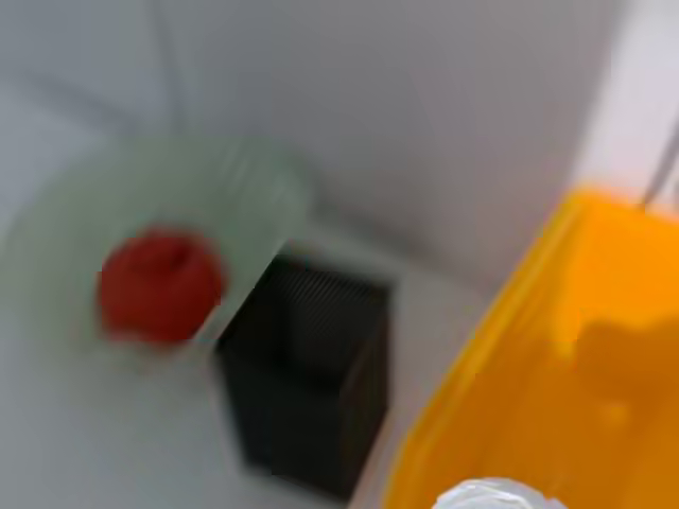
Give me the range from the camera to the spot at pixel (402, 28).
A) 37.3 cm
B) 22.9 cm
A
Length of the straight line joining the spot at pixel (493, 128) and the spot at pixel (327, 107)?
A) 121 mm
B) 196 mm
A
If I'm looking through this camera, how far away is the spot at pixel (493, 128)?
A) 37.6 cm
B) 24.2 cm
A
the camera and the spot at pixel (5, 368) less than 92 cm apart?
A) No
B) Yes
B
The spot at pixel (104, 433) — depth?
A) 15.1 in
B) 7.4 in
A
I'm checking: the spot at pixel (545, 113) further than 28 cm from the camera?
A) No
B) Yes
B
